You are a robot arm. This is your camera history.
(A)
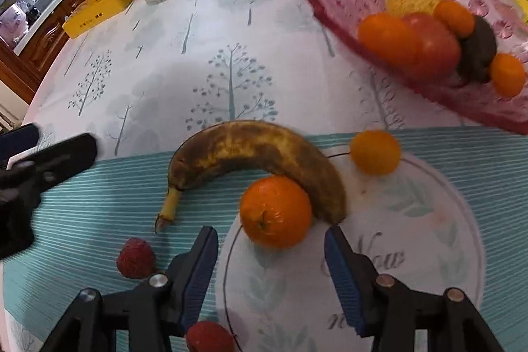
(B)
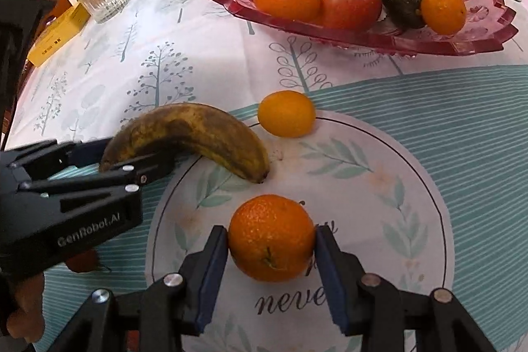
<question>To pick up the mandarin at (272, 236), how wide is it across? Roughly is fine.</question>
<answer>0.04 metres wide.</answer>
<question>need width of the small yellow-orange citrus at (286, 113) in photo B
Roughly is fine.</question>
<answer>It measures about 0.04 metres.</answer>
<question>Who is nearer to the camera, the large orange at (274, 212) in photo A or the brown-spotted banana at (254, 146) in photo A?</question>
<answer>The large orange is nearer the lens.</answer>
